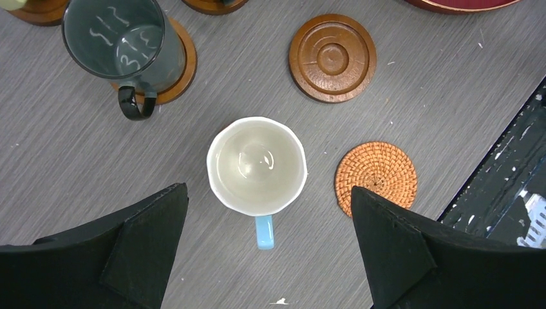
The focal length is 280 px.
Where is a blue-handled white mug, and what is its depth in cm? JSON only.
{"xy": [257, 165], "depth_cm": 33.3}
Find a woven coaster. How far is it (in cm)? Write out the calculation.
Pixel: (376, 174)
Opposite edges: (334, 183), (415, 170)
Size in the image = sqrt((415 - 334)^2 + (183 - 170)^2) = 82 px
True size: about 10.7 cm
Depth = focal length * true size / size in the image = 280 * 10.7 / 82 = 36.5 cm
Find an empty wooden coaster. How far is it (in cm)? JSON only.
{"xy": [332, 58], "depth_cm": 34.6}
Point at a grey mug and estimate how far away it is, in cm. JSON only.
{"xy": [120, 39], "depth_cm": 31.0}
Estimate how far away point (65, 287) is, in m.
0.062
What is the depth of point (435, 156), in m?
0.362
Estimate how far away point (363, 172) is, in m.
0.352
